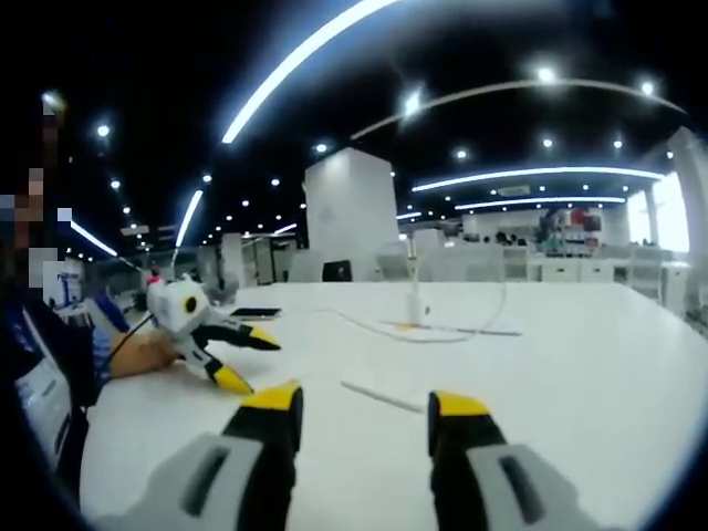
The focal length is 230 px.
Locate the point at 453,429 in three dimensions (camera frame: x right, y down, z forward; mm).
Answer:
(35, 56, 70)

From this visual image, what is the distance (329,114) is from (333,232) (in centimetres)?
174.0

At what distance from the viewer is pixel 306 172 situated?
3.649 metres

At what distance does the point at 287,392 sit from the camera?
0.093 metres

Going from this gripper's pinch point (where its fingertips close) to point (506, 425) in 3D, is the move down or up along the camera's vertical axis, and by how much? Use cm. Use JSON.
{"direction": "down", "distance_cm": 6.3}

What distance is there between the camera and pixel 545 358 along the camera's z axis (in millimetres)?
221

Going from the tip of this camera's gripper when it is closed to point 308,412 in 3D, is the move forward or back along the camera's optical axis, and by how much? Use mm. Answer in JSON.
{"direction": "forward", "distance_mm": 71}

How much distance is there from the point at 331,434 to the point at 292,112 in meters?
3.114

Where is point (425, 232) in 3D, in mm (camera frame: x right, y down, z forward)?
(766, -578, 2623)

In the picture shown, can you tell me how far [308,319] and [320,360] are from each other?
265 mm

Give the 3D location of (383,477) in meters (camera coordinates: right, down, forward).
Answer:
(0.015, 0.129, 0.114)

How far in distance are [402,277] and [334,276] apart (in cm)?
82.2

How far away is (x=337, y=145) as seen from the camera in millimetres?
3094

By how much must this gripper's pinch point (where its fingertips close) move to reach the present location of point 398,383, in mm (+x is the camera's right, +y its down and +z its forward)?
(32, 58, 114)

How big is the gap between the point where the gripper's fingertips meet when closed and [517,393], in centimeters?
16.3

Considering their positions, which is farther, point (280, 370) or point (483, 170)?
point (483, 170)

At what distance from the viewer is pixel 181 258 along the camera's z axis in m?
4.337

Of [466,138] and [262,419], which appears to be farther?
[466,138]

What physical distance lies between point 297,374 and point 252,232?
19.934ft

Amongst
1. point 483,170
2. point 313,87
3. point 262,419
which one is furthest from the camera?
point 483,170

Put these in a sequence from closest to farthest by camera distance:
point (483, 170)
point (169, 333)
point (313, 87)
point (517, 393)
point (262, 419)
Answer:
point (262, 419) < point (517, 393) < point (169, 333) < point (313, 87) < point (483, 170)

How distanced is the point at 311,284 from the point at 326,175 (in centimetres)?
254.4

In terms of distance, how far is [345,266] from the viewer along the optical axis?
9.691 ft

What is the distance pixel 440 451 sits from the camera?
67 mm

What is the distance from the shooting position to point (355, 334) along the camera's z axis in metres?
0.435

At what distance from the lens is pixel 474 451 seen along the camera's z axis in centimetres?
5.4

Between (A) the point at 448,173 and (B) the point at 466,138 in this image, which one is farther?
(A) the point at 448,173
